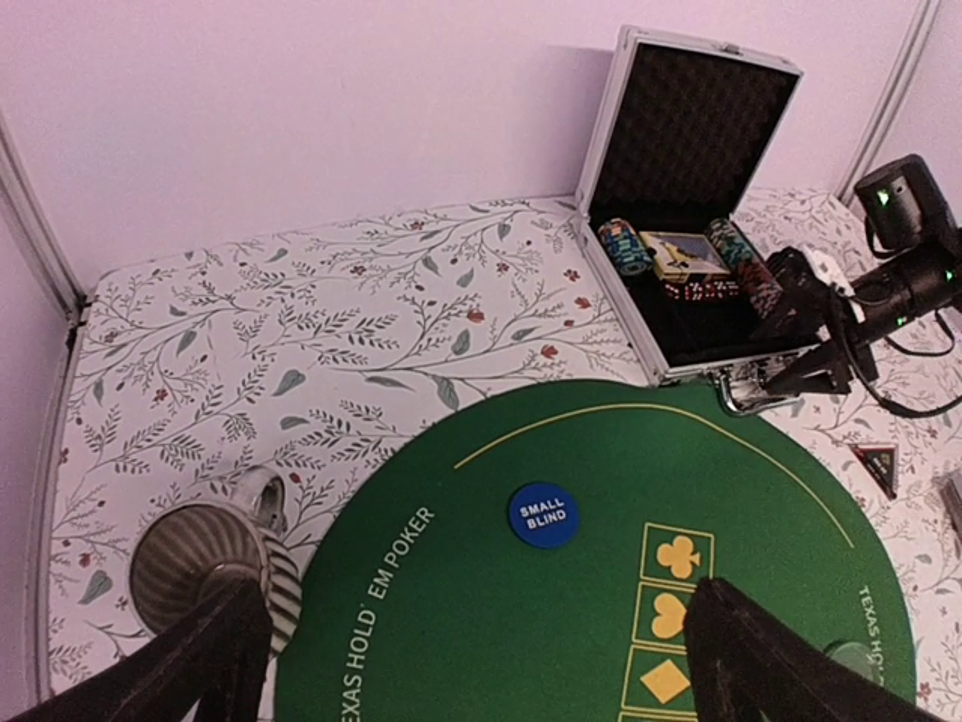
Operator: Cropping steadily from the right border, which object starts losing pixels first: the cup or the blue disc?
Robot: The blue disc
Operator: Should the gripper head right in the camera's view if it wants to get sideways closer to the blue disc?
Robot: Yes
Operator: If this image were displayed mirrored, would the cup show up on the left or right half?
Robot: Right
